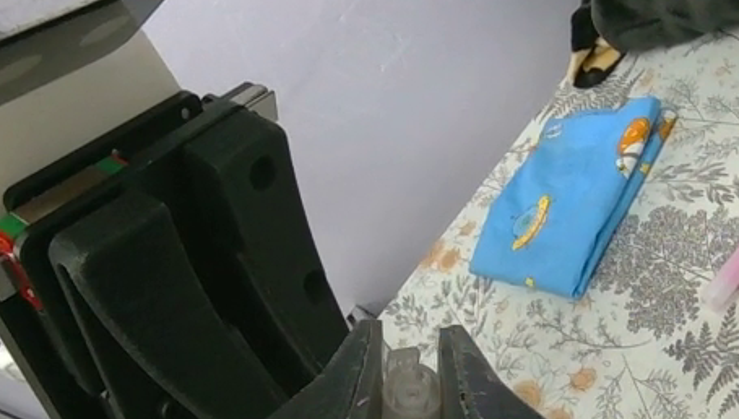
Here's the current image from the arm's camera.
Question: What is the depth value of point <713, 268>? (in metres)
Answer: The camera is 0.454 metres from point <713, 268>.

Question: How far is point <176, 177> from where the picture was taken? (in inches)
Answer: That's 6.2 inches.

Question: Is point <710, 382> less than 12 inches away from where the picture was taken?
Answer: No.

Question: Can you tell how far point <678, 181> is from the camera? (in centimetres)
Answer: I'd say 52.8 centimetres.

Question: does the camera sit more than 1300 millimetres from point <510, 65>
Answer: No.

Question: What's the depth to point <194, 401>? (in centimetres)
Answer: I'd say 15.1 centimetres.

